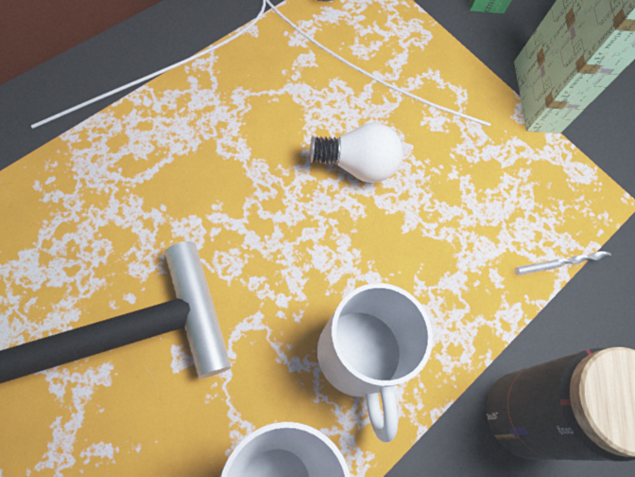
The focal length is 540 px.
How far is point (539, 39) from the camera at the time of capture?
553 millimetres

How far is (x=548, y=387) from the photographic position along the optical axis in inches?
14.44

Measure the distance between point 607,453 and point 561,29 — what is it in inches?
14.73

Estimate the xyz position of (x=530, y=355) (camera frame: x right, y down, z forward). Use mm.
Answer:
(188, 103, 484)

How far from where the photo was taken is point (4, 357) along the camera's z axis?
40.4 centimetres

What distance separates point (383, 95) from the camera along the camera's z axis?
56.7 centimetres

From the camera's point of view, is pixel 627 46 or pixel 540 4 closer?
pixel 627 46

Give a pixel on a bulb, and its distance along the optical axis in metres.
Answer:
(361, 151), 0.484 metres

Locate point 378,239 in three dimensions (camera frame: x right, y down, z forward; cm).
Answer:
(5.6, 0.1, 50.6)

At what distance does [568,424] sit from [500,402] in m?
0.089

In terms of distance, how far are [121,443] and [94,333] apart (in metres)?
0.087

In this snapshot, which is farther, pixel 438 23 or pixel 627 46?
pixel 438 23

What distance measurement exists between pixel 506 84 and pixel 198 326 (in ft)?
1.358

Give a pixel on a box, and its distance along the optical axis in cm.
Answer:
(583, 55), 47.7 cm

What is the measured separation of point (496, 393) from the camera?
0.445 metres

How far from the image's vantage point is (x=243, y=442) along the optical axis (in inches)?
13.16

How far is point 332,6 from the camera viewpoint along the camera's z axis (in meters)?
0.602

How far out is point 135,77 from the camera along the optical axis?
1.763 feet
